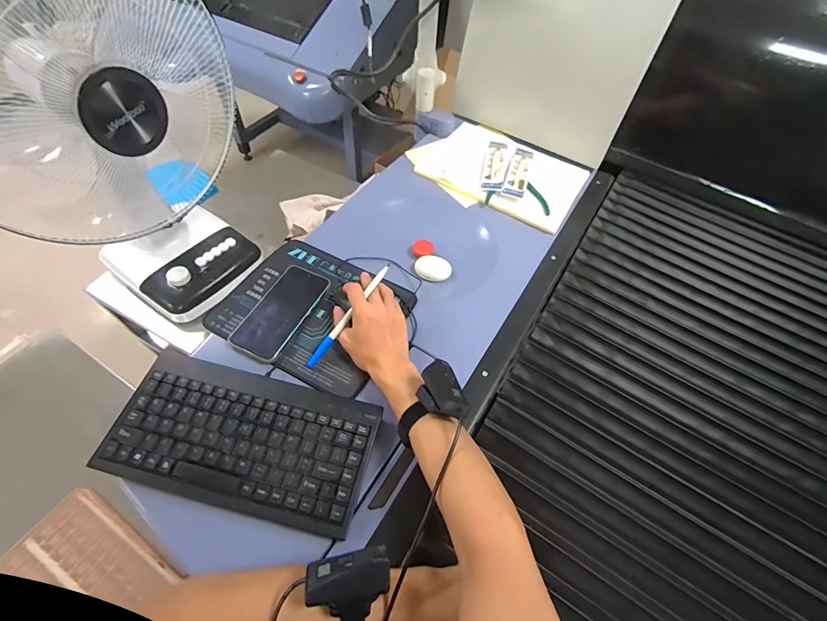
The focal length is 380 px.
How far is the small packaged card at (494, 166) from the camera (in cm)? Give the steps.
Edges: (502, 142), (487, 191)
Actual span parallel to the image plane ≈ 11.0 cm
Span in the image = √((502 - 487)² + (191 - 142)²) = 51 px
Distance = focal length · actual span / span in the image = 380 · 11.0 / 51 = 82.0 cm
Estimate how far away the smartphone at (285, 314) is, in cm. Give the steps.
Edges: (309, 271), (247, 353)
Actual span parallel to the image plane ≈ 15.3 cm
Span in the image = √((309 - 247)² + (353 - 271)²) = 103 px
Distance = focal length · actual span / span in the image = 380 · 15.3 / 103 = 56.4 cm
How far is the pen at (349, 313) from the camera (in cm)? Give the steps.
Edges: (386, 265), (307, 367)
Actual span parallel to the image plane ≈ 17.8 cm
Span in the image = √((386 - 307)² + (367 - 265)²) = 129 px
Distance = focal length · actual span / span in the image = 380 · 17.8 / 129 = 52.4 cm
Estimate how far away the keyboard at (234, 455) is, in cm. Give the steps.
Edges: (123, 407), (363, 474)
Actual span parallel to the image plane ≈ 29.3 cm
Span in the image = √((363 - 123)² + (474 - 407)²) = 249 px
Distance = focal length · actual span / span in the image = 380 · 29.3 / 249 = 44.7 cm
